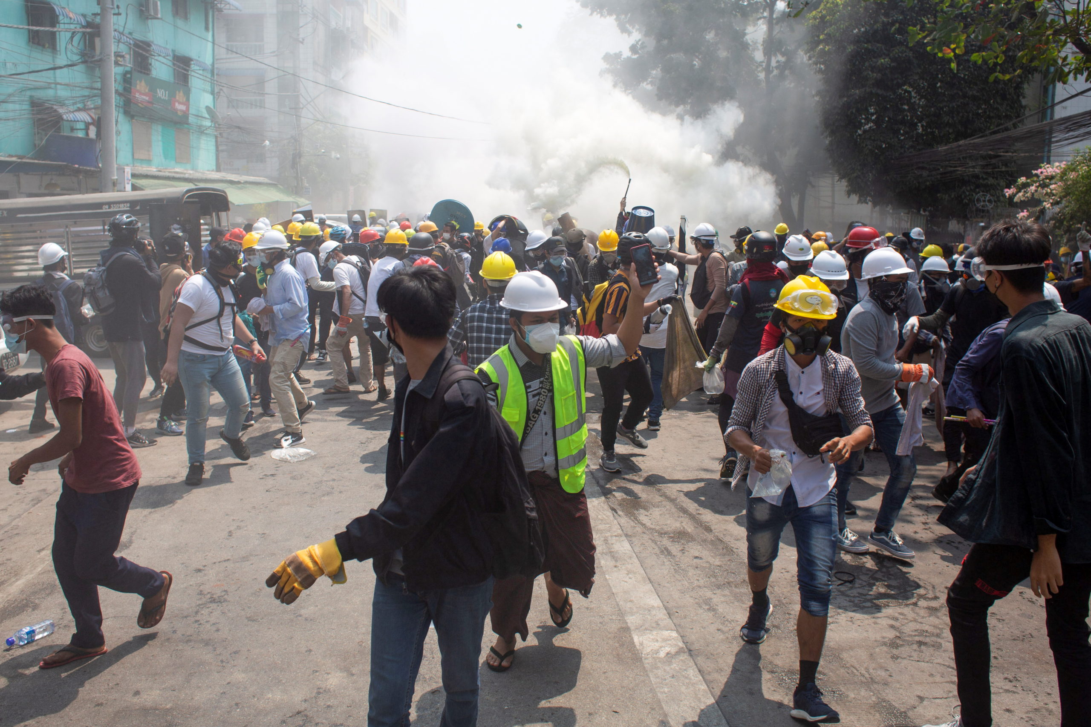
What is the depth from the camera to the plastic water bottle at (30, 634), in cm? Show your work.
Edges: (6, 643), (54, 624)
Actual size across the view ≈ 24.7 cm
Size in pixels = √((54 − 6)² + (643 − 624)²) = 52 px
Focal length ≈ 750 px
Distance from the camera = focal length × actual size / size in pixels = 750 × 24.7 / 52 = 356.2 cm
